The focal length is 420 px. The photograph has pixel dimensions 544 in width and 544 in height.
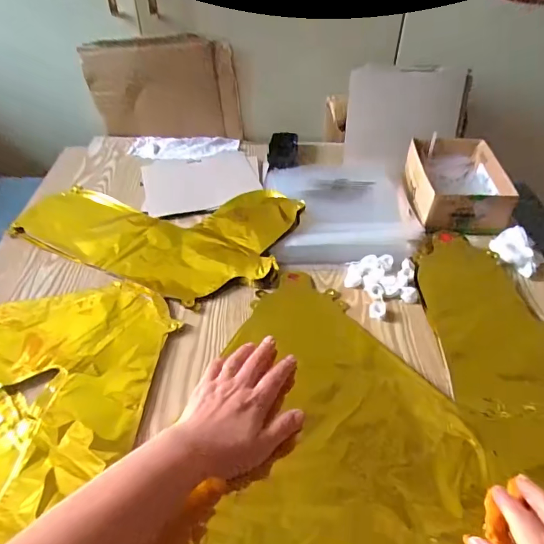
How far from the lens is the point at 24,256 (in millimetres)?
608

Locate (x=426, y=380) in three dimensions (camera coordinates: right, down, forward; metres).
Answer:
(0.166, 0.117, 0.449)

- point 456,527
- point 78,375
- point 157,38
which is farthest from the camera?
point 157,38

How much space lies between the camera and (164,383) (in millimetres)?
453

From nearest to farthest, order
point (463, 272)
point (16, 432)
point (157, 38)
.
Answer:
1. point (16, 432)
2. point (463, 272)
3. point (157, 38)

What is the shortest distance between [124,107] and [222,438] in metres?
0.765

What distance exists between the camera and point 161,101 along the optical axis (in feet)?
2.898

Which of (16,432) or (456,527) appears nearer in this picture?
(456,527)

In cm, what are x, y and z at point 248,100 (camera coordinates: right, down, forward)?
(-4.8, -35.3, 86.1)

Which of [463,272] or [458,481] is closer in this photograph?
[458,481]

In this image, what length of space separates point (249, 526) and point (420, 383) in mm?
222

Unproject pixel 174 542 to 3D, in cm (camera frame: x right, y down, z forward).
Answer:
(-7.7, 21.4, 33.0)

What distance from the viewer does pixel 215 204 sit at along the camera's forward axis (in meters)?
0.710

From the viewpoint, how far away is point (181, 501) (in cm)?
33.8

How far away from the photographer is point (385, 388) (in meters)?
0.449

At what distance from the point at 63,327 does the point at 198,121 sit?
1.854 ft

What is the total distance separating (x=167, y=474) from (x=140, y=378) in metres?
0.147

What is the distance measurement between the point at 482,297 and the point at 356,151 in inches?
15.81

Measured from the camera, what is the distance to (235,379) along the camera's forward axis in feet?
1.378

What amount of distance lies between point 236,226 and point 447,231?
12.52 inches

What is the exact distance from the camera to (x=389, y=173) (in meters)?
0.786

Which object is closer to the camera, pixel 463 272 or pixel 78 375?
pixel 78 375

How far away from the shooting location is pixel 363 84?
2.571 feet
